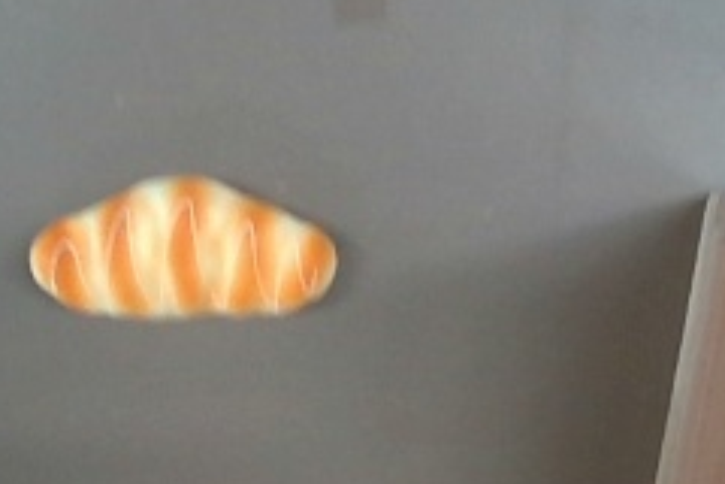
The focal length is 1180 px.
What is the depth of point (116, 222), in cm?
51.5
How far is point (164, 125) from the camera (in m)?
0.54
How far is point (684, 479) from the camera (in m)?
0.55
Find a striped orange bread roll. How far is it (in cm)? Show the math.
Pixel: (185, 249)
Edges: (31, 248), (336, 248)
Size in the image = 336 - 31 = 305 px
Real size ≈ 13.6 cm
Depth = focal length · real size / size in the image = 1180 · 13.6 / 305 = 52.6 cm
